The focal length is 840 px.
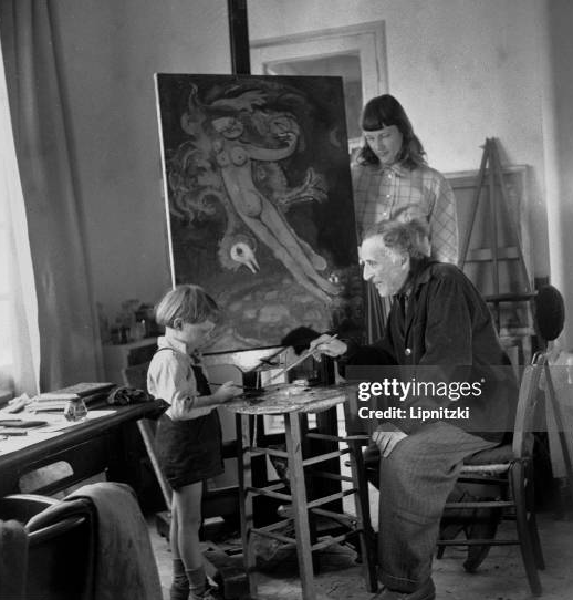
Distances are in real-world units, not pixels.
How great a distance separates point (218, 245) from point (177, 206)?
15 cm

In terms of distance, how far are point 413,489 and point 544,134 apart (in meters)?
0.93

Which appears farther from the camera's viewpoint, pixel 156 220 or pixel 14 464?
pixel 156 220

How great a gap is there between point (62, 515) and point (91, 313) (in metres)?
1.43

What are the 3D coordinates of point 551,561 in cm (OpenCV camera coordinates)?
(68, 67, 217)

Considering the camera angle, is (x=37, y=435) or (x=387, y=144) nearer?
(x=37, y=435)

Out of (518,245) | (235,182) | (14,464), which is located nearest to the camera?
(14,464)

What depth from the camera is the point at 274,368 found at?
239cm

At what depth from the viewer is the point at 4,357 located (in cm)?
245

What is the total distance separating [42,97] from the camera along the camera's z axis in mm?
2387

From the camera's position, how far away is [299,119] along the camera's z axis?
2384mm

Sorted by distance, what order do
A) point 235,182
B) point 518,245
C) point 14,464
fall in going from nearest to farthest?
point 14,464, point 518,245, point 235,182

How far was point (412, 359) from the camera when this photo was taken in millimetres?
2147

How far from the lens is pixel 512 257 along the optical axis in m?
2.01

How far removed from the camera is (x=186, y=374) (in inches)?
84.4

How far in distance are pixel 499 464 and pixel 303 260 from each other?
0.76m

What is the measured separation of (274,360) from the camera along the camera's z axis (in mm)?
2432

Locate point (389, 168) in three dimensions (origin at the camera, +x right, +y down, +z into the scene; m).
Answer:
(0.28, -0.35, 2.27)

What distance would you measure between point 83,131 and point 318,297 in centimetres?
82

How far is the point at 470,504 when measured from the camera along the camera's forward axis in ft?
7.02

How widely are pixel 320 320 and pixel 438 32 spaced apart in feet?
2.84

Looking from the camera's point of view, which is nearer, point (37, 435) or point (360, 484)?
point (37, 435)

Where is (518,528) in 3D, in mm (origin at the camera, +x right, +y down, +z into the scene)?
(579, 571, 2111)
